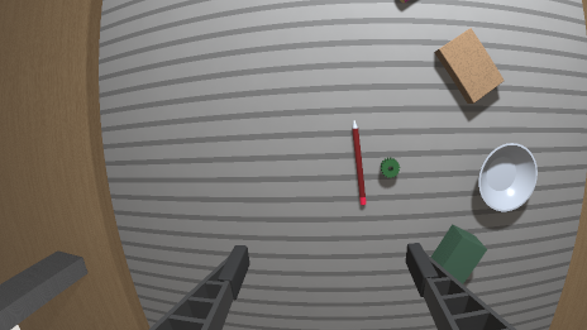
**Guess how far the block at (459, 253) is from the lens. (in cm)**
37.2 cm

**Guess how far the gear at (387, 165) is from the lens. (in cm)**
40.3 cm

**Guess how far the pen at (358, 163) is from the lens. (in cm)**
41.8 cm

